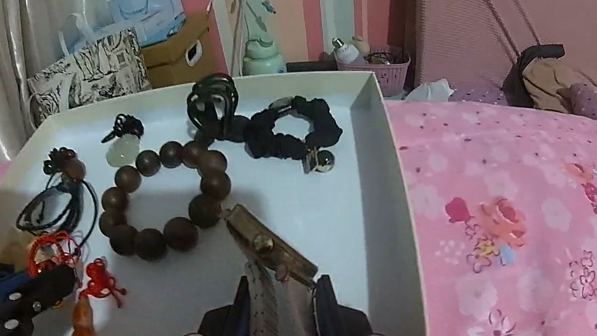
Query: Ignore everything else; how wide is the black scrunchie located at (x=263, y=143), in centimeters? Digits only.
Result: 6.2
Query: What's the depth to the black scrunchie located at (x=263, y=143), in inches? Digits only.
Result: 8.2
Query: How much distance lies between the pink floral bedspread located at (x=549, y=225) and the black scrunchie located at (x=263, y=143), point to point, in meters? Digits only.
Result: 0.201
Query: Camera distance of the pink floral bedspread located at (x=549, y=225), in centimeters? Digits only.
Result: 14.2
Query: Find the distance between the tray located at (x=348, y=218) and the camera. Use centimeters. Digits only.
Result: 17.5
